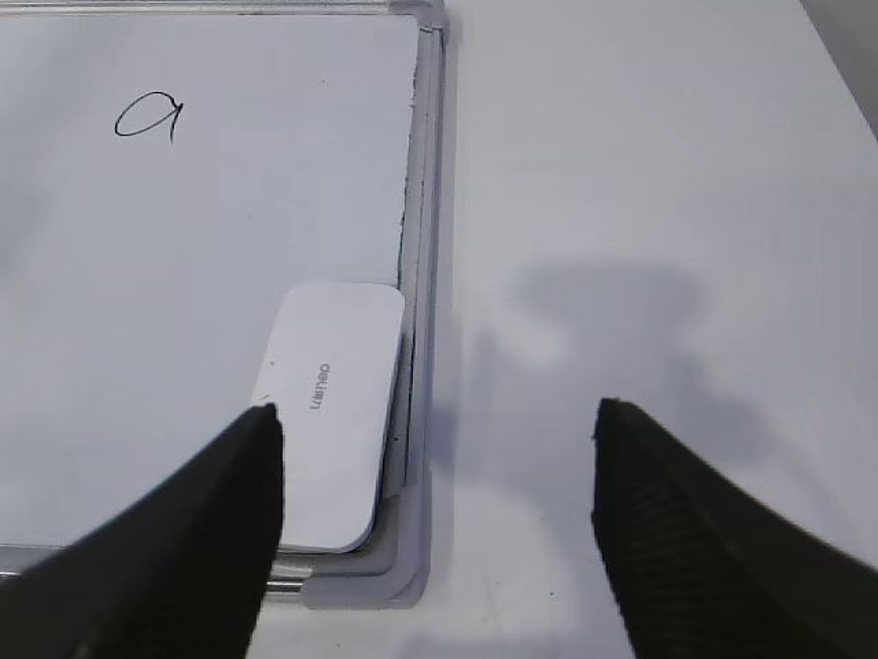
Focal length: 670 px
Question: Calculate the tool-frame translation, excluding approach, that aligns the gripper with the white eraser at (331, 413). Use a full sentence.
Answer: To line the gripper up with the white eraser at (331, 413) in its own frame, it should move 4.4 centimetres left and 9.4 centimetres down.

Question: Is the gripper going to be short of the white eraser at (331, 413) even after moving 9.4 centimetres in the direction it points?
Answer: Yes.

